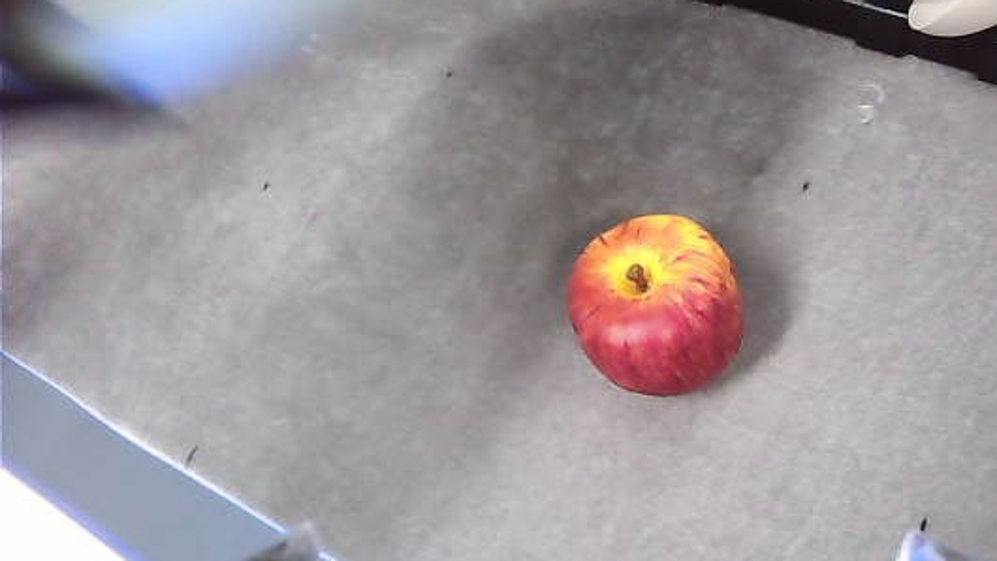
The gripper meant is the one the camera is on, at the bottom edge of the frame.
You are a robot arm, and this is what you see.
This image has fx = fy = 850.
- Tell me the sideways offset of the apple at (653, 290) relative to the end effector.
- 1.5 centimetres to the right
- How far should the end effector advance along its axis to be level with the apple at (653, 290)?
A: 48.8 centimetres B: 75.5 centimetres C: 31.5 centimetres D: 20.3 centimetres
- D: 20.3 centimetres
